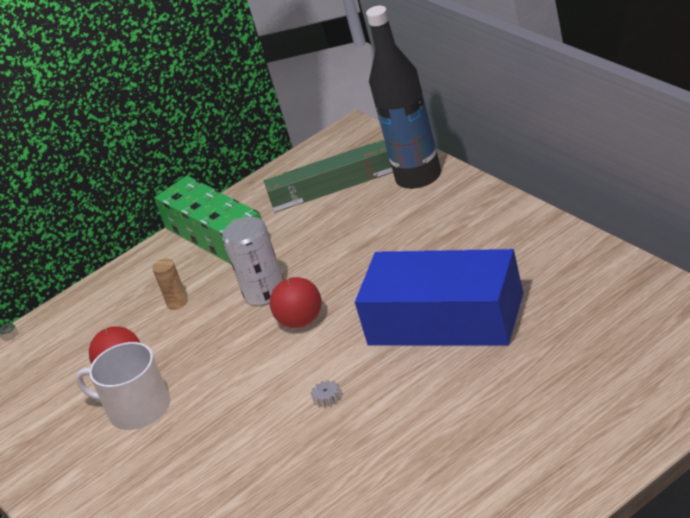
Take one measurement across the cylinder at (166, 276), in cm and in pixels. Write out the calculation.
True size ≈ 8.1 cm
Edges: (160, 259), (179, 308)
Size in pixels = √((179 − 160)² + (308 − 259)²) = 53 px
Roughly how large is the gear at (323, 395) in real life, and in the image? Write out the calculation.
True size ≈ 4.0 cm
Edges: (312, 399), (340, 389)
Size in pixels = √((340 − 312)² + (399 − 389)²) = 30 px
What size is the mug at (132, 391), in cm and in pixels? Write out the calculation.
True size ≈ 12.2 cm
Edges: (102, 353), (155, 420)
Size in pixels = √((155 − 102)² + (420 − 353)²) = 85 px
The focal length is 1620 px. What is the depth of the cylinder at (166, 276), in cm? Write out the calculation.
Distance from the camera = focal length × true size ÷ size in pixels = 1620 × 8.1 ÷ 53 = 247.6 cm
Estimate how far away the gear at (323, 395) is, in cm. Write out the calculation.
Distance from the camera = focal length × true size ÷ size in pixels = 1620 × 4.0 ÷ 30 = 216.0 cm
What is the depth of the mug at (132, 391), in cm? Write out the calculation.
Distance from the camera = focal length × true size ÷ size in pixels = 1620 × 12.2 ÷ 85 = 232.5 cm
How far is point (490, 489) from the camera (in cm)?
199.9
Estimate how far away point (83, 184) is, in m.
2.867
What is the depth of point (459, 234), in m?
2.432
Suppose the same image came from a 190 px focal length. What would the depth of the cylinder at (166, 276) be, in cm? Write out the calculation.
Distance from the camera = focal length × true size ÷ size in pixels = 190 × 8.1 ÷ 53 = 29.0 cm
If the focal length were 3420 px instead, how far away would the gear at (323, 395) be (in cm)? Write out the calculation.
Distance from the camera = focal length × true size ÷ size in pixels = 3420 × 4.0 ÷ 30 = 456.0 cm
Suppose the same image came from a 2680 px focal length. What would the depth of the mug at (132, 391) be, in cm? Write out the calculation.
Distance from the camera = focal length × true size ÷ size in pixels = 2680 × 12.2 ÷ 85 = 384.7 cm
